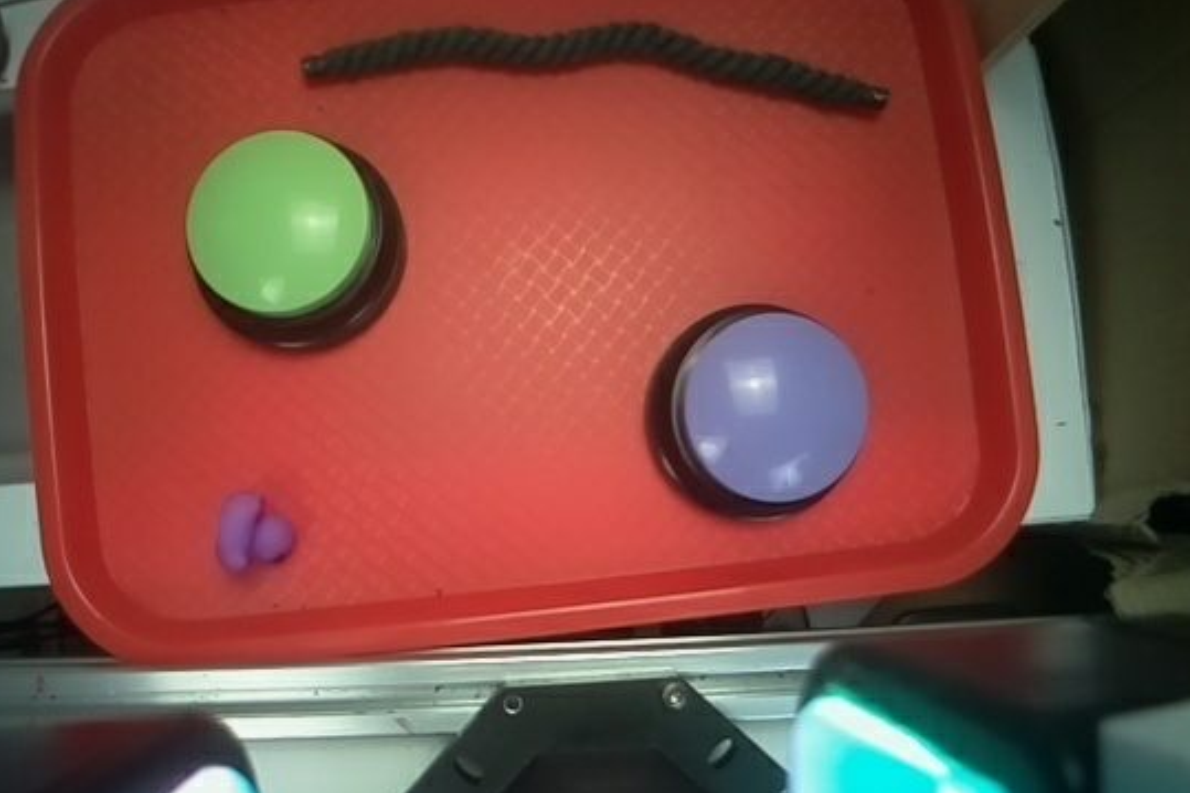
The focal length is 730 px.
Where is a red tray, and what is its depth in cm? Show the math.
Position in the image: (508, 597)
Edges: (26, 323), (1010, 252)
Size in pixels = √((1010 - 26)² + (323 - 252)²) = 987 px
Real size ≈ 40.2 cm
Distance = focal length × real size / size in pixels = 730 × 40.2 / 987 = 29.7 cm
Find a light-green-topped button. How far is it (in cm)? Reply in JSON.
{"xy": [288, 228], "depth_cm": 26.4}
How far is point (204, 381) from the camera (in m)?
0.293
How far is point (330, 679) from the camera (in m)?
0.284
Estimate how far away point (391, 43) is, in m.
0.292
